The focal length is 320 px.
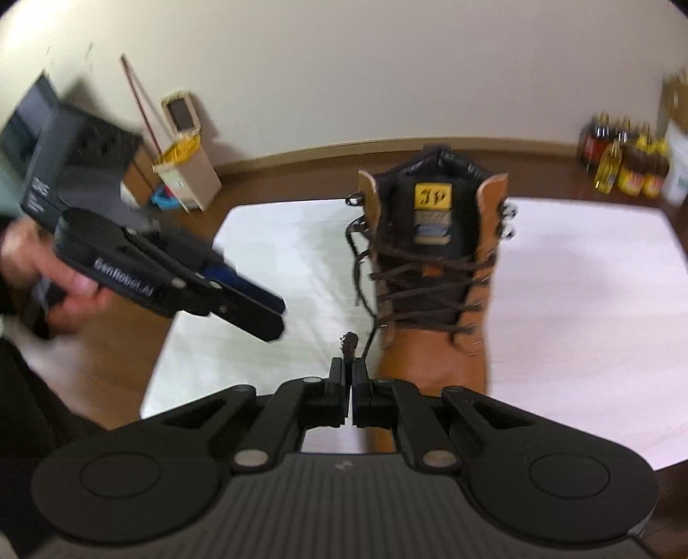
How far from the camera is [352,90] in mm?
1346

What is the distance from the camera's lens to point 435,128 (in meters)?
1.459

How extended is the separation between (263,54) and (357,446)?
165.2 cm

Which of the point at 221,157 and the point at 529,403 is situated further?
the point at 221,157

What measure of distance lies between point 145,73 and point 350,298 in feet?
6.303

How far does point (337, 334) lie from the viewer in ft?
1.137

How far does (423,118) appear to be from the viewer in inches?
56.02

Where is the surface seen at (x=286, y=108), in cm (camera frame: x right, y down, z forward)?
(-31.9, -99.0, 146.8)

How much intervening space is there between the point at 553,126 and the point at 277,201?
1.552 m

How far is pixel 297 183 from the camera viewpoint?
164.6 centimetres

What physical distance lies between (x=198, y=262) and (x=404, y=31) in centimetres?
146.6

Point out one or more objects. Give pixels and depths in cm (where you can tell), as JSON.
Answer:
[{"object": "small bin", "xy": [185, 159], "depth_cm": 146.6}, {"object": "tan lace-up boot", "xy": [434, 357]}, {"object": "white mat", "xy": [581, 301], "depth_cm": 29.3}]

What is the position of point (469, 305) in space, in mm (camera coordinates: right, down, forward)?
(86, 9, 211)

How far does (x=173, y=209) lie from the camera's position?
1.841 meters

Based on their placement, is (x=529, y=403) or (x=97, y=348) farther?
(x=97, y=348)

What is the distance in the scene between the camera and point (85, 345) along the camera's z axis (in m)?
1.397

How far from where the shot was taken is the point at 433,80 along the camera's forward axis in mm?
1221

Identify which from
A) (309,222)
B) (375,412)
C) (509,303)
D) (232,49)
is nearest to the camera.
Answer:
(375,412)
